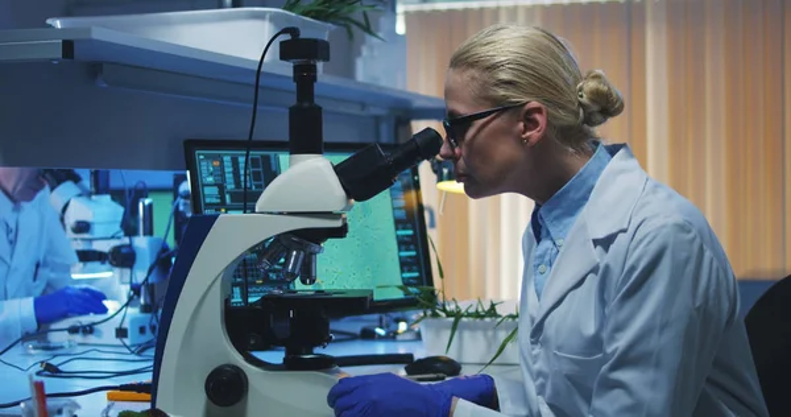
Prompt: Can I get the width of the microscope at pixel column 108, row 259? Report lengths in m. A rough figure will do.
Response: ~0.2 m.

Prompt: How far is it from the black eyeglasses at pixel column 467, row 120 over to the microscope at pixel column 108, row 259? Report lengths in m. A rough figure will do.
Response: ~1.0 m.

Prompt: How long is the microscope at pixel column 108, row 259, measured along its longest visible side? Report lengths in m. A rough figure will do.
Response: ~0.4 m.

